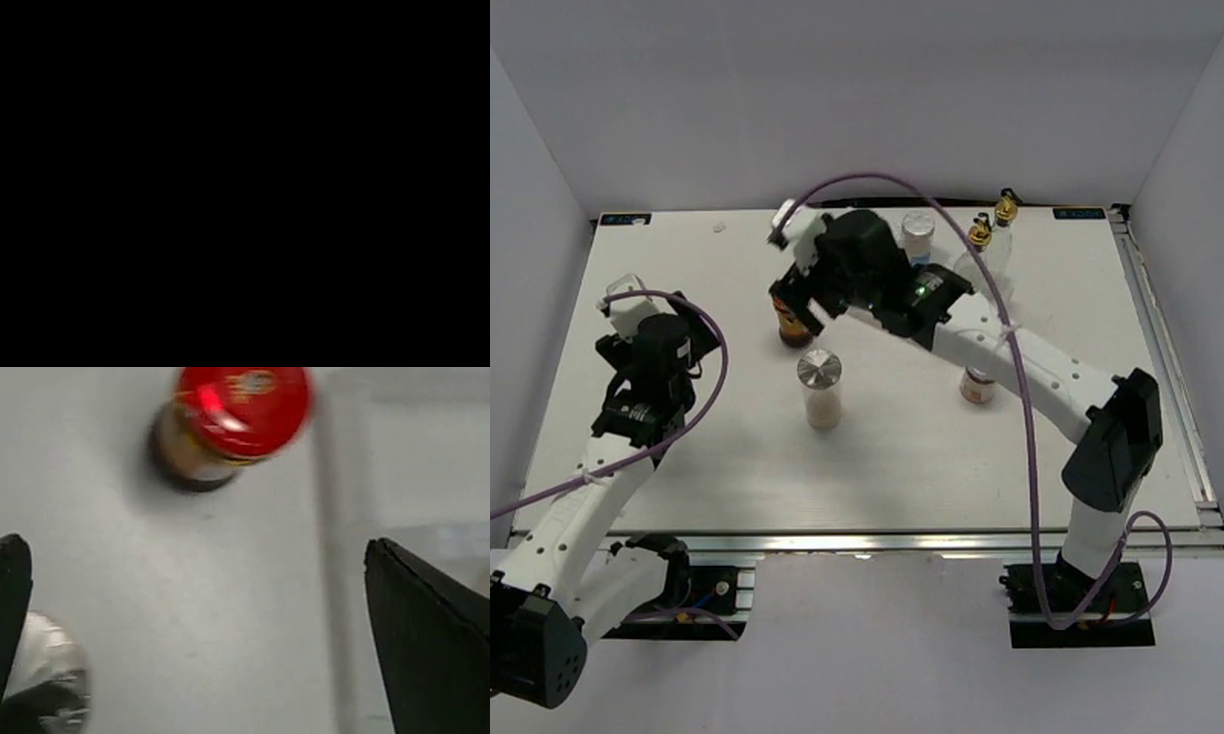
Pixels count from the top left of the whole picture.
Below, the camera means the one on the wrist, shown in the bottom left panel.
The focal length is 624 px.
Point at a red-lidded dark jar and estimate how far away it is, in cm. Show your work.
Pixel: (232, 407)
Edges: (175, 382), (288, 442)
Apparent size = √((288 - 175)² + (442 - 382)²) = 128 px
Physical size ≈ 6.1 cm
Depth = focal length · physical size / apparent size = 624 · 6.1 / 128 = 29.7 cm
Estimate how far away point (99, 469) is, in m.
0.40
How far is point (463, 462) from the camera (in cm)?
47.2
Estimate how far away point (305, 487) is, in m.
0.44
